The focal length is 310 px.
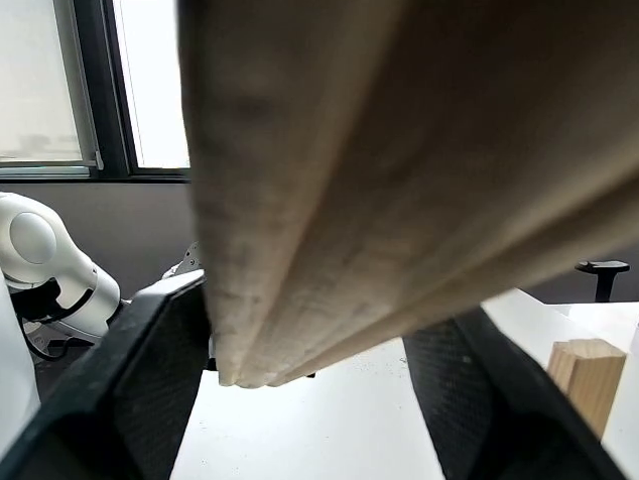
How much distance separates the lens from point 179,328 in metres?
0.07

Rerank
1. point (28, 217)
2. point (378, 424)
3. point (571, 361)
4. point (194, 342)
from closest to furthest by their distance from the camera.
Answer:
point (194, 342) < point (571, 361) < point (28, 217) < point (378, 424)

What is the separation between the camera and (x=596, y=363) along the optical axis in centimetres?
17.0

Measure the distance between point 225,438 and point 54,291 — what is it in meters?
0.25

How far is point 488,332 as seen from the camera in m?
0.06

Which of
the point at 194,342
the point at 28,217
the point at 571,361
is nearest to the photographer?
the point at 194,342

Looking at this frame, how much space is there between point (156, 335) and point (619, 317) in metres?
0.91

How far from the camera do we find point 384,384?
0.46 metres

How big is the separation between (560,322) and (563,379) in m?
0.59

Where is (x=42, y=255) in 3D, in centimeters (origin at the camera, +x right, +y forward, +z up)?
(-25.7, 28.0, -1.5)

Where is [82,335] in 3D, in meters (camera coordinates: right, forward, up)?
(-0.260, 0.326, -0.104)

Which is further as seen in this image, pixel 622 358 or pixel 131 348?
pixel 622 358

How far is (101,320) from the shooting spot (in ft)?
1.09

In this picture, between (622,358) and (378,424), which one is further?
(378,424)

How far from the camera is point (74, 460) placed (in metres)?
0.05

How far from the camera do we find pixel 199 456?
341 mm

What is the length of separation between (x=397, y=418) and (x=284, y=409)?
0.15m

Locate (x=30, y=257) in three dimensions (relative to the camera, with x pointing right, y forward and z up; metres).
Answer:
(-0.261, 0.271, -0.016)

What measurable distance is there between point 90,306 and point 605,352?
1.432ft

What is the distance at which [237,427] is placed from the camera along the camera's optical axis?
38.1cm

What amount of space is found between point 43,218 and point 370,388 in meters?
0.45

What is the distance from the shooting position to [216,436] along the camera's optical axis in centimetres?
36.8

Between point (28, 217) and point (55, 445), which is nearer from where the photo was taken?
point (55, 445)
